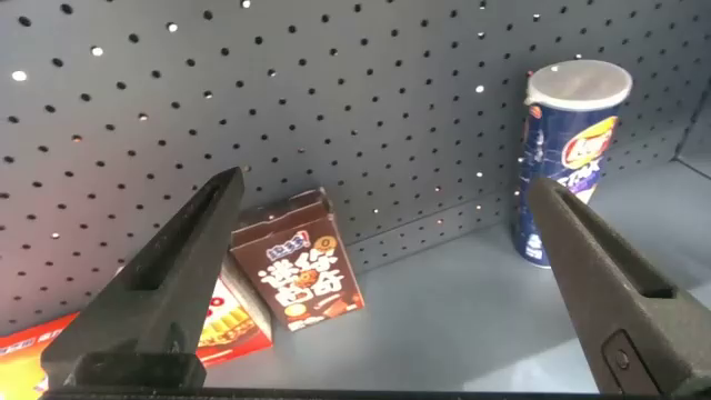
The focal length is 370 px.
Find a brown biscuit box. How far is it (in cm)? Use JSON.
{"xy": [297, 272], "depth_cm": 34.9}
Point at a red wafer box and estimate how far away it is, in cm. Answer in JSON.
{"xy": [228, 322], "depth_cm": 35.4}
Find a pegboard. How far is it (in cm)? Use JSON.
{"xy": [367, 100], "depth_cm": 31.3}
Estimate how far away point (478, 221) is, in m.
0.449
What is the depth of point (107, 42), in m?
0.235
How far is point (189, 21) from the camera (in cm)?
24.1
